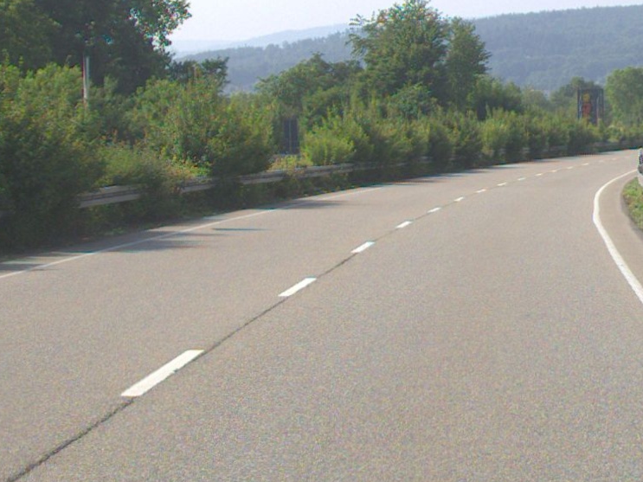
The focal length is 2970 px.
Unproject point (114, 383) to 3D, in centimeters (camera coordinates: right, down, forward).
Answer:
(-134, 93, 1950)

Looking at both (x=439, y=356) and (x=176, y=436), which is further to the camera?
(x=439, y=356)

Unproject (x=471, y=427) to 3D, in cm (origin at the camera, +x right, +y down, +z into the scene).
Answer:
(83, 103, 1653)

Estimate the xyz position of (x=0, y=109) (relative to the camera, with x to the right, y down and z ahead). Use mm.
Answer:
(-4727, -1933, 44045)

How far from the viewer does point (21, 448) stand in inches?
602

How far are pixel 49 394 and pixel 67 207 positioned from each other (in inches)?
1018

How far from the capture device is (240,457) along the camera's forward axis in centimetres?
1484

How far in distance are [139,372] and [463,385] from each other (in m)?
2.44

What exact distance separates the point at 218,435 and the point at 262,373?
442 cm

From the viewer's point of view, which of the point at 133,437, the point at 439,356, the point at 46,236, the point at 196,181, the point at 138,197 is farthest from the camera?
the point at 196,181

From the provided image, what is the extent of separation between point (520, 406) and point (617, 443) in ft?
7.34

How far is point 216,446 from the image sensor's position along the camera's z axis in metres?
15.4

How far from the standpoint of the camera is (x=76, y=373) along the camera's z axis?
20299 millimetres

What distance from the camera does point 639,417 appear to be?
670 inches

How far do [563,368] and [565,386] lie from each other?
1.30 meters

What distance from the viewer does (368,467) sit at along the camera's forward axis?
1438 centimetres

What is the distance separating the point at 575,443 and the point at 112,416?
2966 millimetres

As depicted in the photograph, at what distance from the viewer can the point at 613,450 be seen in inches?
596

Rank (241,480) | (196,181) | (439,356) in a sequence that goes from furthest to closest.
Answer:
1. (196,181)
2. (439,356)
3. (241,480)

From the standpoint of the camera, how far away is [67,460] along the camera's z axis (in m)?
14.7

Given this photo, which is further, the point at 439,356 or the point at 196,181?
the point at 196,181

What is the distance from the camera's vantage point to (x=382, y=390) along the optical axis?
19.0m

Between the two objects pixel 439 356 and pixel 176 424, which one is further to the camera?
pixel 439 356
